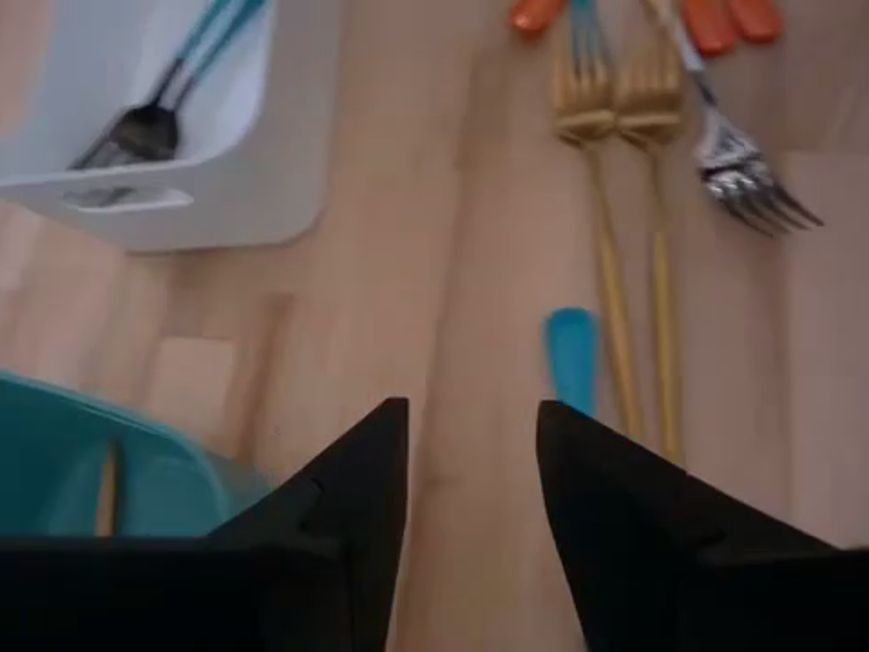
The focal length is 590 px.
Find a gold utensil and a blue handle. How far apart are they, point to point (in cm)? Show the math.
Gold utensil: pixel (583, 100), depth ≈ 27.0 cm
Blue handle: pixel (572, 326), depth ≈ 24.0 cm
Difference in the image plane ≈ 10.6 cm
Depth difference = 27.0 − 24.0 = 3.0 cm
Total distance = √(difference in the image plane² + depth difference²) = √(10.6² + 3.0²) = 11.0 cm
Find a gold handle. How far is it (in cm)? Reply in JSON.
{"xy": [620, 346], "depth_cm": 23.4}
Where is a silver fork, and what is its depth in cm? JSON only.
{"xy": [741, 182], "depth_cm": 24.4}
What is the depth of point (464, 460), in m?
0.235
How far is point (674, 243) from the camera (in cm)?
24.4
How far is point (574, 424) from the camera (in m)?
0.093
